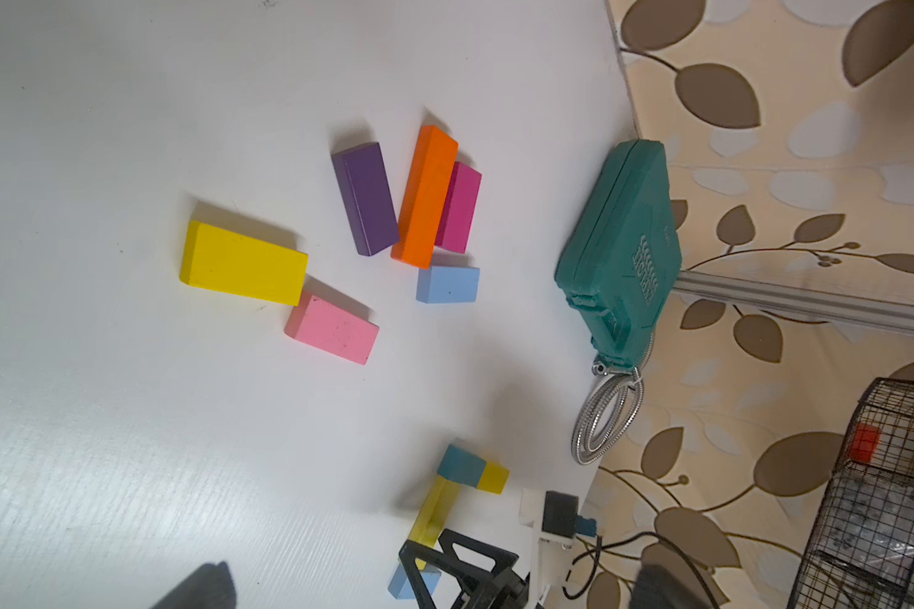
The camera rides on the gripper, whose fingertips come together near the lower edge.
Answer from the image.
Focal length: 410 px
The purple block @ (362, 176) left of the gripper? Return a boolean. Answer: True
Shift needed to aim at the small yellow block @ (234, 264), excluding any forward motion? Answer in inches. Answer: Left by 4.1 inches, up by 1.1 inches
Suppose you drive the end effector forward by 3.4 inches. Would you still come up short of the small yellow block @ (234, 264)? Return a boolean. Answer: True
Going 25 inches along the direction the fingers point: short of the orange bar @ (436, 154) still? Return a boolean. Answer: False
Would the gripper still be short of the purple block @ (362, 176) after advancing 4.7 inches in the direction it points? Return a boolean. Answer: True
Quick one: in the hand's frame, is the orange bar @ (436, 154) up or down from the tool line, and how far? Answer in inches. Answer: Up by 2.9 inches
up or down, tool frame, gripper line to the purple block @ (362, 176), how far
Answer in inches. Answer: Up by 2.5 inches
